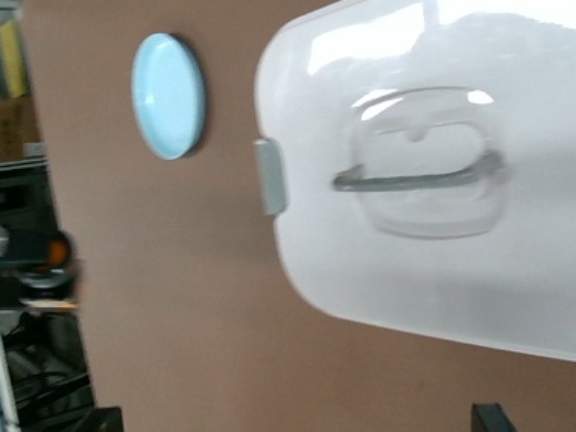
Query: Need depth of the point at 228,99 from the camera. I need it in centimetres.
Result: 80
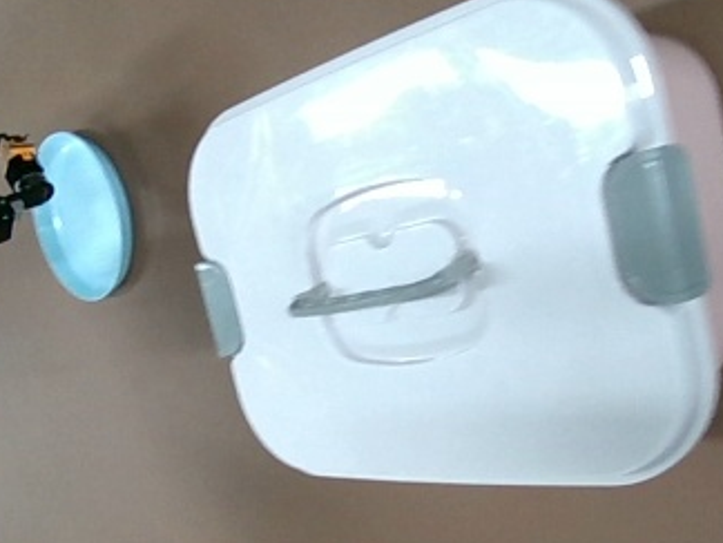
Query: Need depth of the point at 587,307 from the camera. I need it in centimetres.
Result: 39
